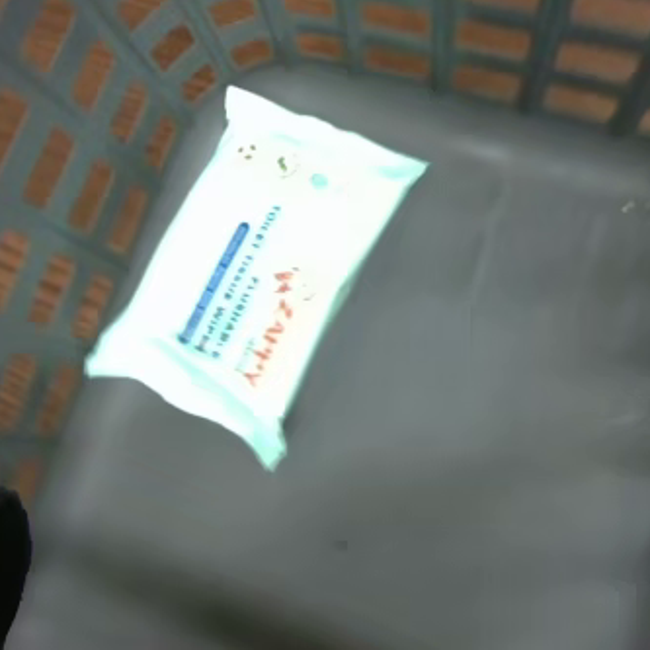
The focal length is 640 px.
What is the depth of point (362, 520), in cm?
23.4
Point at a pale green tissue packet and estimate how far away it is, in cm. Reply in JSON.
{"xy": [301, 188], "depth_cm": 24.2}
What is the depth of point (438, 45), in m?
0.228
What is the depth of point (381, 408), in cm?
24.1
